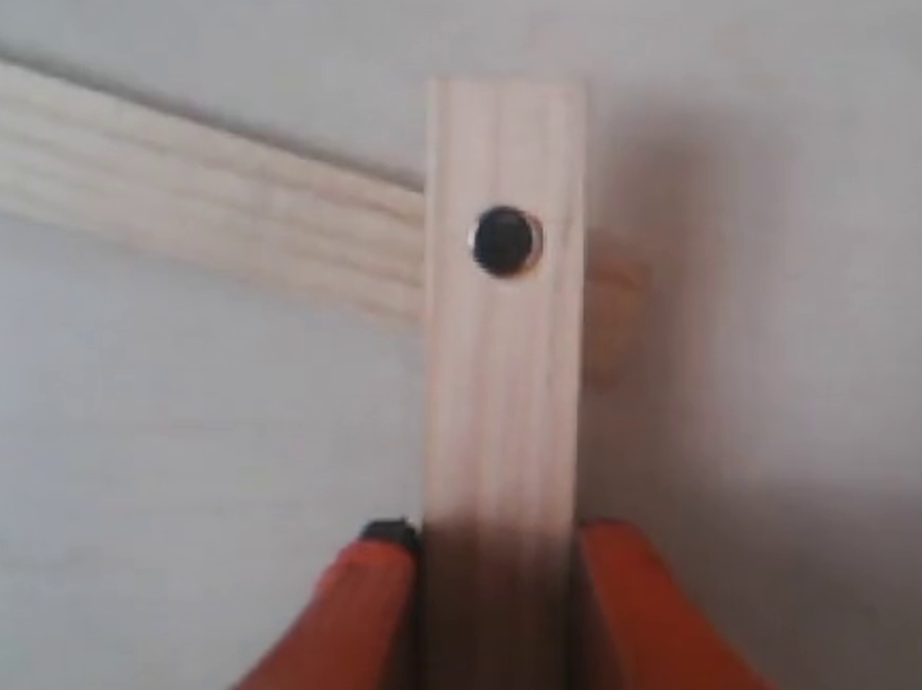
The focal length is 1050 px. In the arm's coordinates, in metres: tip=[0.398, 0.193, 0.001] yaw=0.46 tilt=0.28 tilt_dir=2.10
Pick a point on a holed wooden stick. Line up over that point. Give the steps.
Holed wooden stick: pixel (505, 343)
Where the gripper would land: (502, 552)
Error right in the picture ≈ -0.001 m
Error up in the picture ≈ 0.030 m
Picture right, in the arm's axes = (cos(yaw), sin(yaw)) = (cos(0.46), sin(0.46)) = (0.896, 0.444)
Picture up, in the arm's axes = (-sin(yaw), cos(yaw)) = (-0.444, 0.896)
Move = error right · picture right + error up · picture up = -0.001 · (0.896, 0.444) + 0.030 · (-0.444, 0.896) = (-0.014, 0.026) m
Target = tip + move = (0.398, 0.193) + (-0.014, 0.026) = (0.384, 0.219) m
Distance to move = √((-0.014)² + 0.026²) = 0.030 m
Already lined up (within 0.02 m)? 0.030 ≥ 0.02, so no
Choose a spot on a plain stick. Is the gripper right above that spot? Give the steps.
Plain stick: pixel (128, 173)
Where the gripper would land: (502, 552)
Error right in the picture ≈ -0.047 m
Error up in the picture ≈ 0.048 m
Picture right, in the arm's axes = (cos(yaw), sin(yaw)) = (cos(0.46), sin(0.46)) = (0.896, 0.444)
Picture up, in the arm's axes = (-sin(yaw), cos(yaw)) = (-0.444, 0.896)
Move = error right · picture right + error up · picture up = -0.047 · (0.896, 0.444) + 0.048 · (-0.444, 0.896) = (-0.063, 0.022) m
Target = tip + move = (0.398, 0.193) + (-0.063, 0.022) = (0.335, 0.215) m
Distance to move = √((-0.063)² + 0.022²) = 0.067 m
Lined up (within 0.02 m)? 0.067 ≥ 0.02, so no
